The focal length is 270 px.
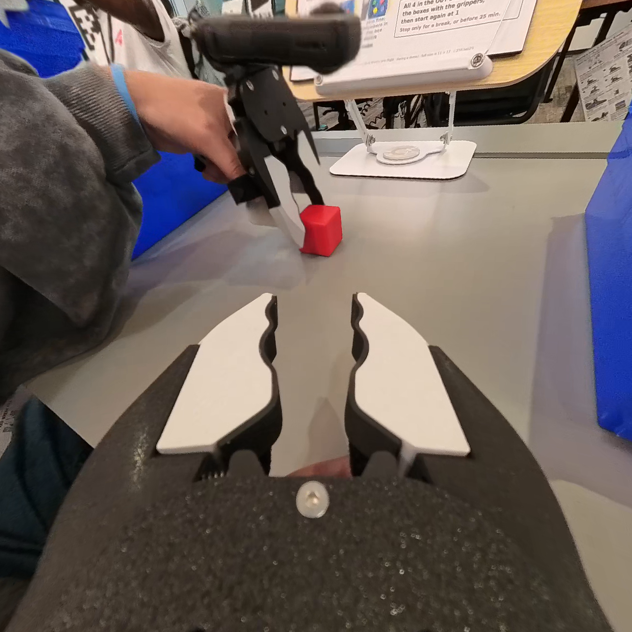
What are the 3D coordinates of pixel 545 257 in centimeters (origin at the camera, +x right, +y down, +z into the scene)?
(21.9, -5.6, 25.3)

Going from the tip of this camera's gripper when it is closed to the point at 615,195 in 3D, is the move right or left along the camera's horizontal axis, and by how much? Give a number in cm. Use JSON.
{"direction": "right", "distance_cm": 24.5}

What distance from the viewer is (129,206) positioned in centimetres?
26.9

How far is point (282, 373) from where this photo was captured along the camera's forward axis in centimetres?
20.9

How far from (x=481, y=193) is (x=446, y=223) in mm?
88

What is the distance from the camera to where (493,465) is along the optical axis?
0.192 ft

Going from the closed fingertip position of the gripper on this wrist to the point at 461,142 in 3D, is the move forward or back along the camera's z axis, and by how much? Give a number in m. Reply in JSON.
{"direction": "forward", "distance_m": 0.333}

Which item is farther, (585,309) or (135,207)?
(135,207)

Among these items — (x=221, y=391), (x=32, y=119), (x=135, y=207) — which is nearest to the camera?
(x=221, y=391)

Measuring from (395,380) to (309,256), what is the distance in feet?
0.825

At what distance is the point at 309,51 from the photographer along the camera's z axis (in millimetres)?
176

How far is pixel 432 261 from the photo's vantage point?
0.274 meters

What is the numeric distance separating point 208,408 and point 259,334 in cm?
3.3

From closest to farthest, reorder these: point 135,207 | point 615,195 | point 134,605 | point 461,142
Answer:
point 134,605 → point 615,195 → point 135,207 → point 461,142

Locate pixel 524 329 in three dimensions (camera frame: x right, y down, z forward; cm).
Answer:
(16.0, 1.0, 20.3)

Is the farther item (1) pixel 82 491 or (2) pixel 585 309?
(2) pixel 585 309

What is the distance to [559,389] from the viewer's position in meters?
0.170

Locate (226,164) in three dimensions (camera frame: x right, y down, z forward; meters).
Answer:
(-0.082, -0.139, 0.244)

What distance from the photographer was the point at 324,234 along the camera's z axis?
0.935ft

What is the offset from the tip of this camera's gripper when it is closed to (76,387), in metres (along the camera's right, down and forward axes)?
(-0.206, 0.071, 0.085)

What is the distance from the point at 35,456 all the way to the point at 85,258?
244 mm

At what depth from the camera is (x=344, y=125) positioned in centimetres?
271.3

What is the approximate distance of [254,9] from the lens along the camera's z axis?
110.7cm

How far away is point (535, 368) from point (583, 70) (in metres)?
2.463

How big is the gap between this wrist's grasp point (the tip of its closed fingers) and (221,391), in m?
0.079

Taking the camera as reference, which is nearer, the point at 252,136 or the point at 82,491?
the point at 82,491

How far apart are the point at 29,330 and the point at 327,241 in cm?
28.5
